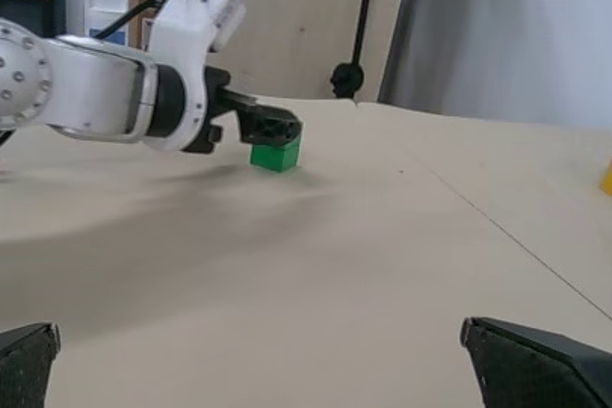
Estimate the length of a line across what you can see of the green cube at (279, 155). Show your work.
Physical size ≈ 4.2 cm
Edges: (251, 162), (298, 152)
Size in pixels = √((298 - 251)² + (162 - 152)²) = 48 px
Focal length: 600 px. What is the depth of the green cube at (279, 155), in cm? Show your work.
Distance from the camera = focal length · physical size / size in pixels = 600 · 4.2 / 48 = 52.5 cm
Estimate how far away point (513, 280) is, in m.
0.378
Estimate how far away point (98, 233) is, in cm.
36.4
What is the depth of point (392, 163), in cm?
56.6
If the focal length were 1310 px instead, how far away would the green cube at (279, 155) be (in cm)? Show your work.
Distance from the camera = focal length · physical size / size in pixels = 1310 · 4.2 / 48 = 114.6 cm
